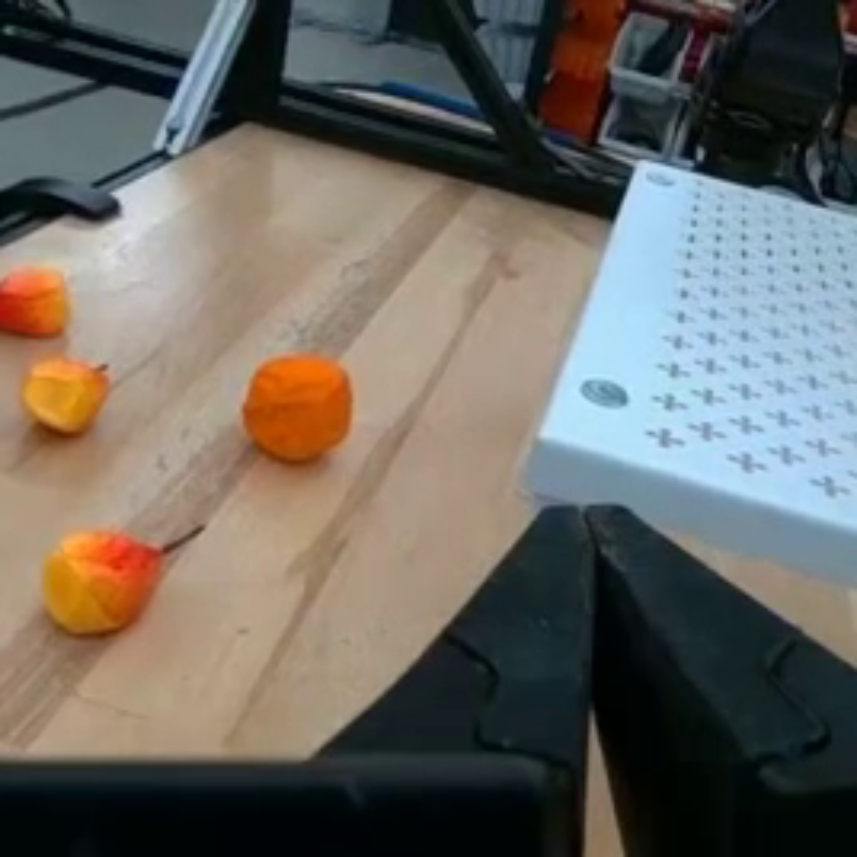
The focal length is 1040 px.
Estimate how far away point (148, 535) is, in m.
0.349
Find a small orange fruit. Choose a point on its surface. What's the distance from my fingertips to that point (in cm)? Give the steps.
Where the fingertips would meet: at (578, 545), depth ≈ 10.9 cm
Small orange fruit: at (298, 398), depth ≈ 39.1 cm
Ahead = object depth - fingertip depth = 39.1 - 10.9 = 28.2 cm
Right of the fingertips ≈ -7.8 cm
Down from the fingertips ≈ -0.8 cm
Straight-line distance = sqrt(ahead^2 + right^2 + down^2) = sqrt(28.2^2 + (-7.8)^2 + (-0.8)^2) = 29.3 cm
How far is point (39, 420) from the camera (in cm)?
38.1
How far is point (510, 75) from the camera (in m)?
3.076
